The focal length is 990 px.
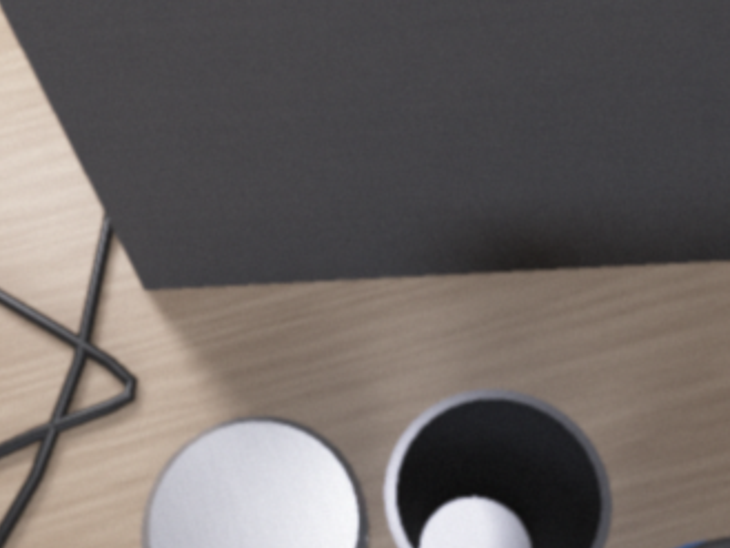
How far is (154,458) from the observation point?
1.347 ft

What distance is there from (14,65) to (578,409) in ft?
1.08

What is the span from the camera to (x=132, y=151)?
0.35 metres

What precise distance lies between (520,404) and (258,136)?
0.13 meters

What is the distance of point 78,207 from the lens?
46.7cm

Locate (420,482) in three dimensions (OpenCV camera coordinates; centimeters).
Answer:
(2.0, 7.4, 35.2)

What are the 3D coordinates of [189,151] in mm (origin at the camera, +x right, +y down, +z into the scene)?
(-62, -43, 350)

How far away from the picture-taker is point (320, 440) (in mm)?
378

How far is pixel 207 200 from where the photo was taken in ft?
1.25

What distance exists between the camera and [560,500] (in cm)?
34.6

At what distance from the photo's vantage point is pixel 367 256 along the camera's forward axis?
426 mm

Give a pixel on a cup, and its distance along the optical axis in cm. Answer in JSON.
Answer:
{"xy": [498, 502], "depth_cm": 39.3}

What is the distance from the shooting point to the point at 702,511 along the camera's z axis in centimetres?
39.6

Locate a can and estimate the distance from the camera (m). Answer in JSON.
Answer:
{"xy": [256, 533], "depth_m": 0.361}
